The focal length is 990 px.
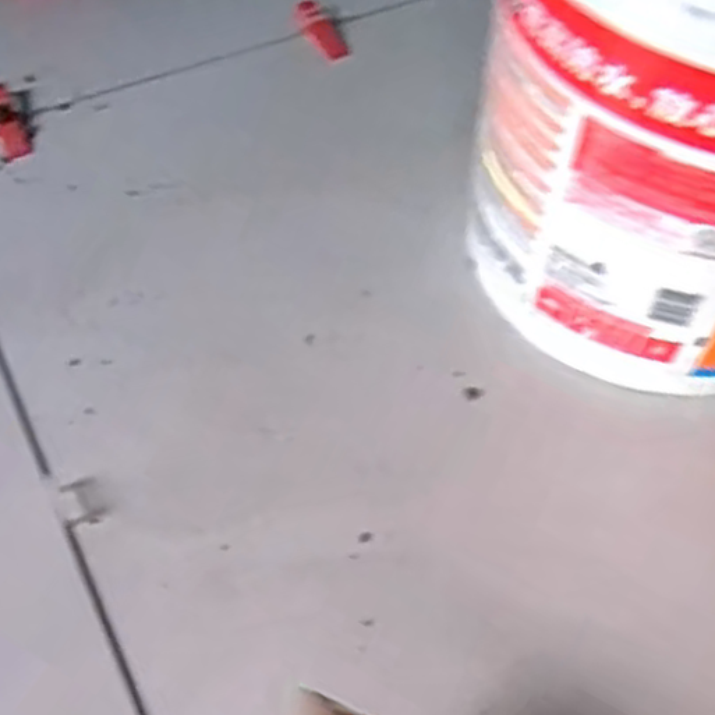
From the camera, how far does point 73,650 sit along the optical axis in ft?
1.796

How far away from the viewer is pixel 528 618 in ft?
1.908

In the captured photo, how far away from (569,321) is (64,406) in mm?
334

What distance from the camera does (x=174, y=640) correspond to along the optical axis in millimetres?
557

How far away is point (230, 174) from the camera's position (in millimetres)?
806

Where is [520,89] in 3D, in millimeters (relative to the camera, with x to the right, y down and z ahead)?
(94, -155, 581)

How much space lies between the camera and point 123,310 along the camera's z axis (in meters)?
0.706

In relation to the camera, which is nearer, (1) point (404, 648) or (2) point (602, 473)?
(1) point (404, 648)

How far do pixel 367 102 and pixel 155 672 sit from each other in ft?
1.670

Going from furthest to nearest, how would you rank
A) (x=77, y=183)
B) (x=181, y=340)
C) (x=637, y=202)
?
(x=77, y=183) > (x=181, y=340) > (x=637, y=202)

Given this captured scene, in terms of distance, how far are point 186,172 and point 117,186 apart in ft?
0.191

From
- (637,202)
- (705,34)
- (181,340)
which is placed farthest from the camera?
(181,340)

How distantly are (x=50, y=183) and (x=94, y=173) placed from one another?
0.034 m

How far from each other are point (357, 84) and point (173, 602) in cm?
48.9

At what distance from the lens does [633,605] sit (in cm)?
58.8

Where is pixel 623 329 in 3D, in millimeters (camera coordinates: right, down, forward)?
(166, -17, 629)

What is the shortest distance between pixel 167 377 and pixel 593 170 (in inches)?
12.14

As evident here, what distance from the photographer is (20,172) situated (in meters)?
0.778

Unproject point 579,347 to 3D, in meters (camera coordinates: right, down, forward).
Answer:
(0.144, -0.006, 0.654)

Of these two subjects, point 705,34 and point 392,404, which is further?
point 392,404

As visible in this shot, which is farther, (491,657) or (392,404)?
(392,404)

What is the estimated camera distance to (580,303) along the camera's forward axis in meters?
0.633

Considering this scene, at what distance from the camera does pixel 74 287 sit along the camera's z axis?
0.706m
